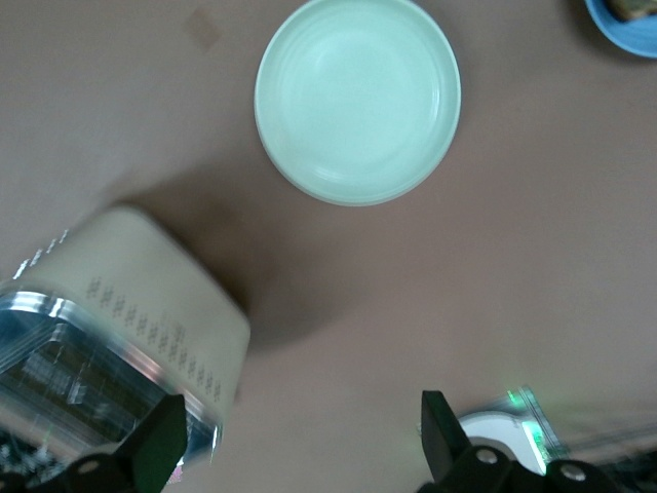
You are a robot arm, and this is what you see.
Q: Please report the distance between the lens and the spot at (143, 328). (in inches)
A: 14.5 inches
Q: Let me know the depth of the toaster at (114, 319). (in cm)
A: 34.6 centimeters
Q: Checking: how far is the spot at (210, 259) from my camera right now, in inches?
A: 19.8 inches
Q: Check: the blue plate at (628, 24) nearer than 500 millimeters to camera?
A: yes
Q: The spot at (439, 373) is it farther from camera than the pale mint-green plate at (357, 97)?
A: yes
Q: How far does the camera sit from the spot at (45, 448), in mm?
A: 351 millimeters
